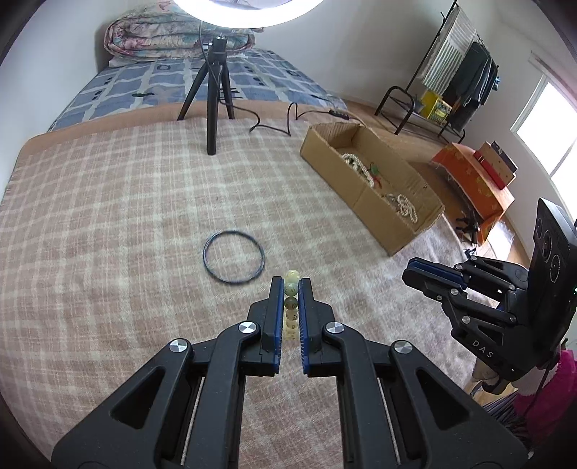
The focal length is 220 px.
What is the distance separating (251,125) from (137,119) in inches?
9.81

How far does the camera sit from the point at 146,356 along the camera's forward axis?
0.154 meters

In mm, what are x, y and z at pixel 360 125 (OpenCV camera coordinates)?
(157, -227, 440)

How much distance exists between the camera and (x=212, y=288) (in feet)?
0.715

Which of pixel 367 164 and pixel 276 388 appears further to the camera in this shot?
pixel 367 164

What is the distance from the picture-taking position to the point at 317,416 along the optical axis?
0.165 m

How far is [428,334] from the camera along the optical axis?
0.254 meters

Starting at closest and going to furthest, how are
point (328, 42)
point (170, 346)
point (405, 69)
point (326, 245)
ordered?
point (170, 346), point (326, 245), point (328, 42), point (405, 69)

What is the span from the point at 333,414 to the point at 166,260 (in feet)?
0.813

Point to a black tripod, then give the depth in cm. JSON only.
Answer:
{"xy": [214, 94], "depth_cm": 29.8}

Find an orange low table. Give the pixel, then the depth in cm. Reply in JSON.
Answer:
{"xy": [475, 188], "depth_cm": 118.0}

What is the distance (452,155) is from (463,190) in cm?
27.9

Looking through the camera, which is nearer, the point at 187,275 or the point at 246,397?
the point at 246,397

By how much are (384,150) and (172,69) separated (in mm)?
784

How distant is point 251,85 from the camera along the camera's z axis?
0.619 metres

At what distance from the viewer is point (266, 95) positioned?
1.923 feet

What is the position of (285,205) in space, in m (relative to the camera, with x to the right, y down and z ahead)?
(-0.006, -0.032, 0.316)

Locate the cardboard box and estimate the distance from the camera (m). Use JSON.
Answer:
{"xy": [375, 220], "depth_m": 0.318}

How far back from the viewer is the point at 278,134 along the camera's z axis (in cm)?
42.9

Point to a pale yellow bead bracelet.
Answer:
[290,293]

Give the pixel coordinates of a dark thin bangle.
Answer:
[233, 257]

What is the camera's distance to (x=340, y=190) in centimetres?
35.4
